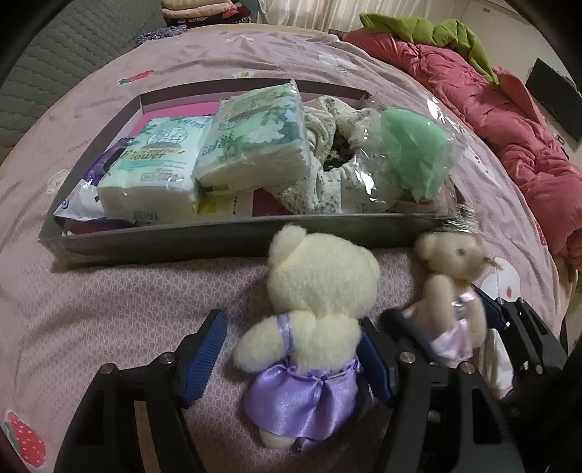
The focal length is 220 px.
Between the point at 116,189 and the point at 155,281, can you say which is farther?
the point at 155,281

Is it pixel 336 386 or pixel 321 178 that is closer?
pixel 336 386

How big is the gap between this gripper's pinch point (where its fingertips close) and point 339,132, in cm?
12.2

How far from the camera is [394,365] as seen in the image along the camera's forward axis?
70 mm

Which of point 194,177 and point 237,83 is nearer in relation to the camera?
point 194,177

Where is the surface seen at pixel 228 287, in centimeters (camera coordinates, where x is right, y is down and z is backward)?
(-3.1, 1.7, -11.1)

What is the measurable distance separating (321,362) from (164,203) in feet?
0.315

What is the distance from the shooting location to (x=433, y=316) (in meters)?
0.101

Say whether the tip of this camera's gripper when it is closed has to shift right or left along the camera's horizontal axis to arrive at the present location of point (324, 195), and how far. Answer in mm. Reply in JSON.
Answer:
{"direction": "right", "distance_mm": 19}

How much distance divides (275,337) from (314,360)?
18 mm

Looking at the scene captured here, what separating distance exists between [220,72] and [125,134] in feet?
0.654

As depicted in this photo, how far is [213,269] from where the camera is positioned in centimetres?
11.2

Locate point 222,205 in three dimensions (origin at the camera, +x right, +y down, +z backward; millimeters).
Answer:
(-33, -24, -106)

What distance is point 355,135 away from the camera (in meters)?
0.122

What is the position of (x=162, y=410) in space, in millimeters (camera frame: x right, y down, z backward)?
(-38, 47, -47)

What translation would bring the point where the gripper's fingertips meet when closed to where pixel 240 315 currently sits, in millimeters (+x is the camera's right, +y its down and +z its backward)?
(-24, -4, 22)

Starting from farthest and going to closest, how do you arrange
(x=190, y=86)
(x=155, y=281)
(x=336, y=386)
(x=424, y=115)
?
(x=424, y=115) → (x=190, y=86) → (x=155, y=281) → (x=336, y=386)

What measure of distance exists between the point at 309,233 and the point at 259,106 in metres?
0.072

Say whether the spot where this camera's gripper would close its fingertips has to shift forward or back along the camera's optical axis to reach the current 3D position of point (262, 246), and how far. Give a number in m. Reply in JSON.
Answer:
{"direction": "back", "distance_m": 0.020}

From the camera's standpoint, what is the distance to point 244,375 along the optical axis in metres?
0.098

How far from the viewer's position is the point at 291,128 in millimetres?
86

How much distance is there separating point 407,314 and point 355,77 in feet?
1.398

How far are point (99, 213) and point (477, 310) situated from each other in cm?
23.9

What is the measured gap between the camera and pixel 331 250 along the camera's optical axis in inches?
3.45

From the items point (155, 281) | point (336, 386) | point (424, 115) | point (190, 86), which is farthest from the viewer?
point (424, 115)

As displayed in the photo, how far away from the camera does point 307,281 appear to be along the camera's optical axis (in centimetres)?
8.1

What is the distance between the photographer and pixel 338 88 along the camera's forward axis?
230 millimetres
